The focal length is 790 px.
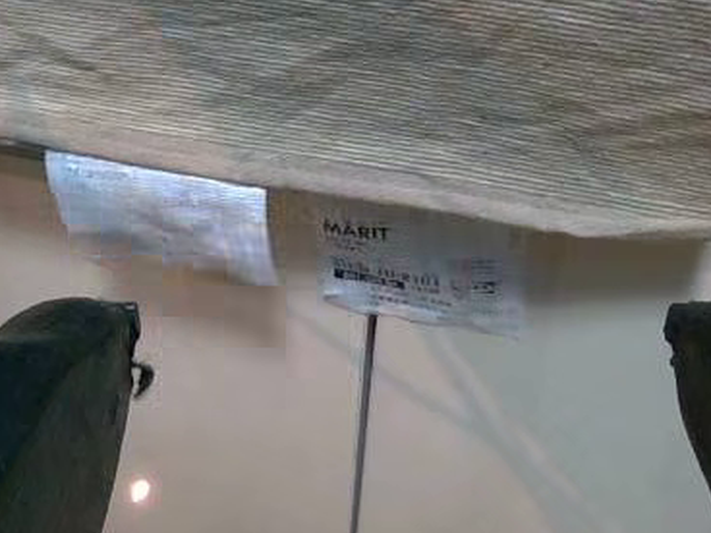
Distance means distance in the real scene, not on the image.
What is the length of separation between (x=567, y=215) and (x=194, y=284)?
0.505 ft

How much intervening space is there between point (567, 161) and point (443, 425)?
149 mm

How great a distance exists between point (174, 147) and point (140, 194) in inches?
0.85

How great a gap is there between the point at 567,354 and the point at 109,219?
15.7cm

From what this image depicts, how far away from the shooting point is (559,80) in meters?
0.179

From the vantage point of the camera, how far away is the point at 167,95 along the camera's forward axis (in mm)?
212

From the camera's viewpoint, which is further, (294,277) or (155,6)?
(294,277)

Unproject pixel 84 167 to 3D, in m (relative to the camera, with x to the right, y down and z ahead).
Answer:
(-0.082, -0.030, 0.233)

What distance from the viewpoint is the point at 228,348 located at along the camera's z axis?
318 mm

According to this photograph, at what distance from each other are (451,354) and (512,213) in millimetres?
91

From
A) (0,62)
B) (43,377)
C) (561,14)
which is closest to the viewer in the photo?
(43,377)

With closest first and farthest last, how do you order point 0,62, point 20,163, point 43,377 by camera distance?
point 43,377, point 0,62, point 20,163

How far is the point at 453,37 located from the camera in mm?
179

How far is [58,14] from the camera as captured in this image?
0.675ft

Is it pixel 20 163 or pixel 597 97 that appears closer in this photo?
pixel 597 97

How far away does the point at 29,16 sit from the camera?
0.209 meters

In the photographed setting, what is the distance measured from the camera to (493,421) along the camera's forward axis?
0.298 metres

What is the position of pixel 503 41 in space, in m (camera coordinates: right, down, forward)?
(0.033, -0.051, 0.176)

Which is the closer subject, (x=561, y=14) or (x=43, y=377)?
(x=43, y=377)

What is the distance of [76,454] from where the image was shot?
7.7 centimetres

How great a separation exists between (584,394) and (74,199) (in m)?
0.183

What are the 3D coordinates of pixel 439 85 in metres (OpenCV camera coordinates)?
(0.020, -0.044, 0.187)

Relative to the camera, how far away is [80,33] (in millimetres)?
208
